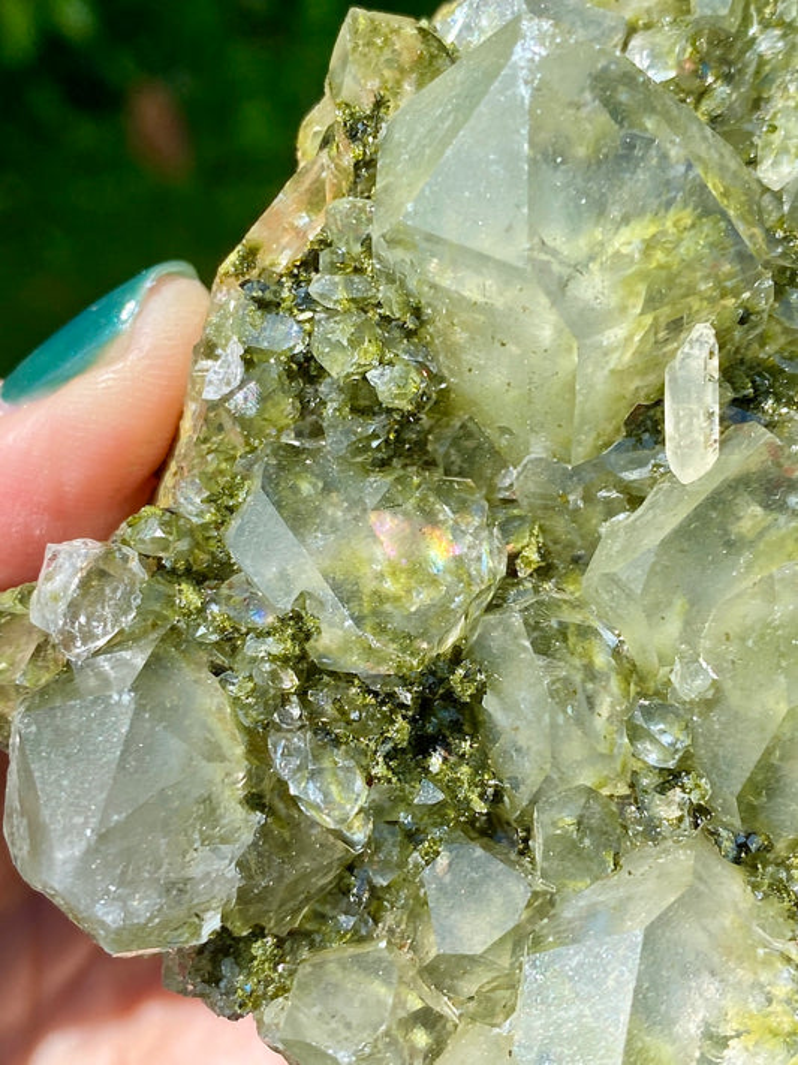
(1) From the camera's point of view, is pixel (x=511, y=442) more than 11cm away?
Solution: yes
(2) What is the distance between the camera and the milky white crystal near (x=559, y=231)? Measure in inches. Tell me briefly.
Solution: The distance between the lens and the milky white crystal near (x=559, y=231) is 5.1in.
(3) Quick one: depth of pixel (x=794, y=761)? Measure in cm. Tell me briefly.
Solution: Seen from the camera, pixel (x=794, y=761) lies at a depth of 13.4cm.
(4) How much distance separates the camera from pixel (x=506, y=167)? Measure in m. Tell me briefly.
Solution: From where the picture was taken, pixel (x=506, y=167) is about 0.128m away.
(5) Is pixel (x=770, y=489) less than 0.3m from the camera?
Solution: yes
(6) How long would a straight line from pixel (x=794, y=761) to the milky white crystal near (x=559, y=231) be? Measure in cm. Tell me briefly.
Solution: The distance separating pixel (x=794, y=761) and the milky white crystal near (x=559, y=231) is roughly 4.5cm.
